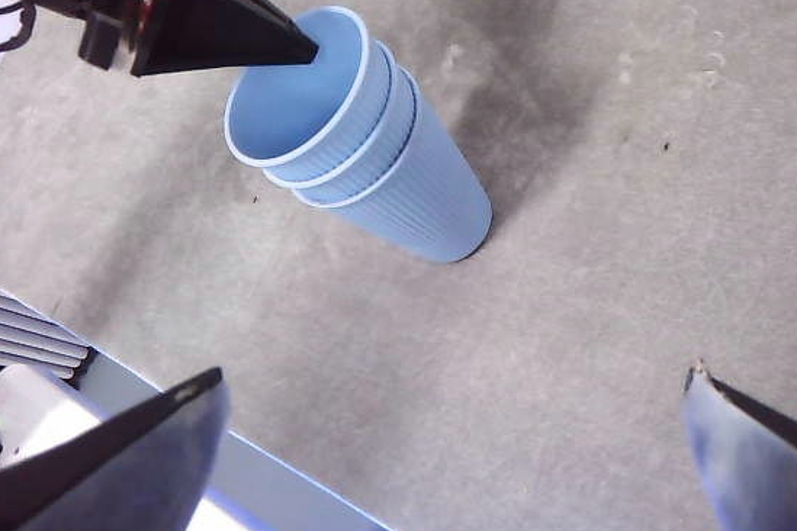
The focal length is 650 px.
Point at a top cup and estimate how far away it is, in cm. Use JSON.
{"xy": [296, 119], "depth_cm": 32.3}
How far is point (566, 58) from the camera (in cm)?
41.9
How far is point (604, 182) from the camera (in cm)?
37.7
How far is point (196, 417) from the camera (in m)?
0.099
